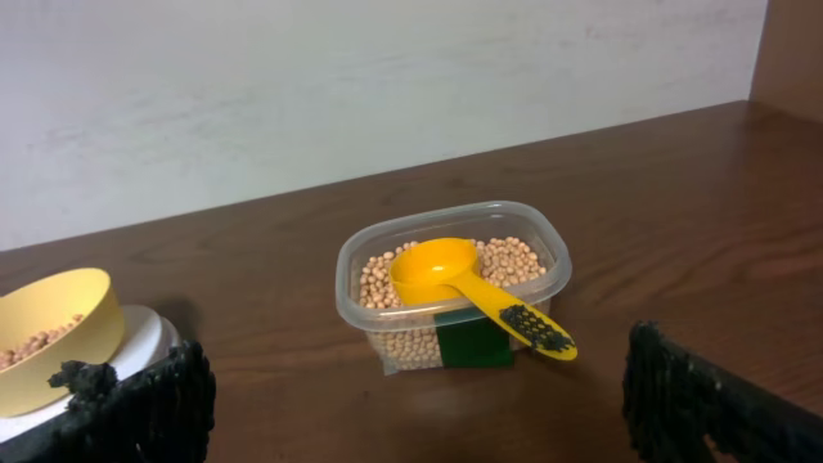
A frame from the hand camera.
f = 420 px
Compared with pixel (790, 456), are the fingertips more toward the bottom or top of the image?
The fingertips are closer to the top edge than pixel (790, 456).

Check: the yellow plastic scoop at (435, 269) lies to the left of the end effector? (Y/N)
N

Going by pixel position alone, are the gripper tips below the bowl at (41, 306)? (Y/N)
Y.

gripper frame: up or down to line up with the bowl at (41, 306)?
You'd move down.

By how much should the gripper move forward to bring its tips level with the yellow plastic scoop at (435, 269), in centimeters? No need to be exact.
Around 21 cm to go.

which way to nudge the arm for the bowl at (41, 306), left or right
Should be left.

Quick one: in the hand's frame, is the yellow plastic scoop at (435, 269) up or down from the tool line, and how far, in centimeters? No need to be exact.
Move 9 cm down.

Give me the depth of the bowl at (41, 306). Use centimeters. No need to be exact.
34 cm, roughly.

